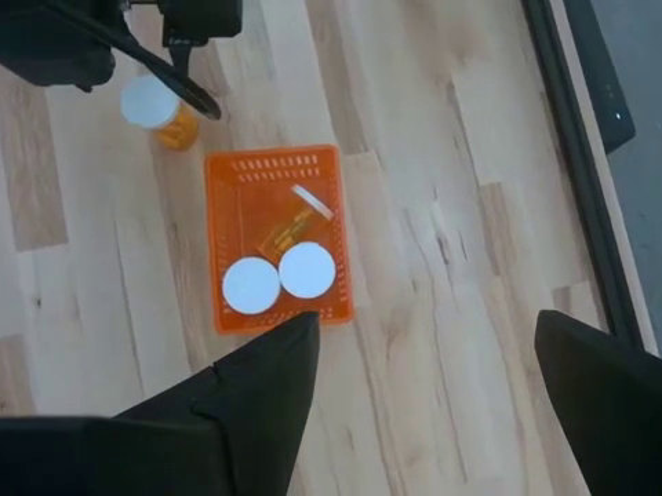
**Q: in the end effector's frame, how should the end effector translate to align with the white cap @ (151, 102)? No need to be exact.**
204 millimeters to the left and 41 millimeters up to line up with the white cap @ (151, 102).

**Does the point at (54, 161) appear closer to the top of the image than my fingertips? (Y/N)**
Y.

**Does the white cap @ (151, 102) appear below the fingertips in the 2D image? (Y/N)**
N.

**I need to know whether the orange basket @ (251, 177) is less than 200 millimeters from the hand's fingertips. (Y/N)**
N

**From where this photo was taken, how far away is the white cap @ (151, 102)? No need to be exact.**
I'd say 368 millimeters.

